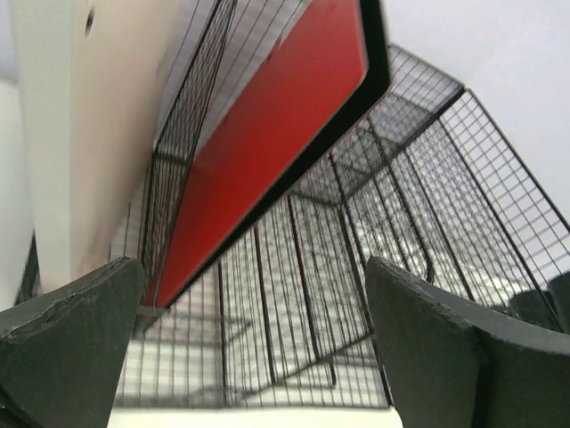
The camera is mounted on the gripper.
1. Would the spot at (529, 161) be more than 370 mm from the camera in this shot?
yes
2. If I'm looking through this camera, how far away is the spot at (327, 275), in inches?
~21.2 in
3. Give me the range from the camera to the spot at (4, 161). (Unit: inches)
~15.1 in
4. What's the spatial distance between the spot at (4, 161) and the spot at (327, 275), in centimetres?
~41.2 cm
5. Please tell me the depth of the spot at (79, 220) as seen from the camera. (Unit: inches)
~9.0 in
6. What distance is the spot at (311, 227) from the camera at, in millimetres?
~581 mm
